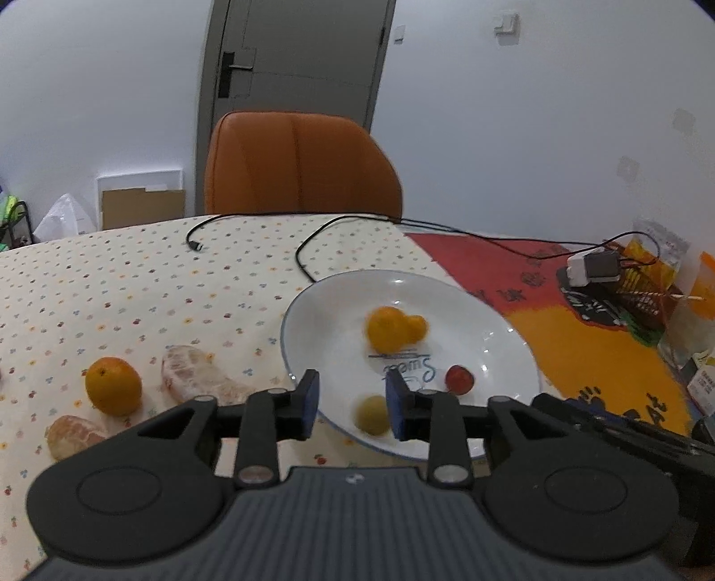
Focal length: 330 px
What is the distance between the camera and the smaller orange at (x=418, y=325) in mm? 269 mm from the camera.
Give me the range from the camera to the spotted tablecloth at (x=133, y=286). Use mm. Looks like 293 mm.
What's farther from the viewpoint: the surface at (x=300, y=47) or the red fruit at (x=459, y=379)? The surface at (x=300, y=47), by depth.
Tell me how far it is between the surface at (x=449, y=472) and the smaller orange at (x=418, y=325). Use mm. Roughly 212 mm in a straight line.
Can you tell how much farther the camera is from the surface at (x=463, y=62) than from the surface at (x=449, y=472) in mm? By about 875 mm.
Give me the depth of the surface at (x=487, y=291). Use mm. The surface at (x=487, y=291) sits about 419 mm away.
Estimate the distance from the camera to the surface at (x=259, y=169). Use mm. About 558 mm.
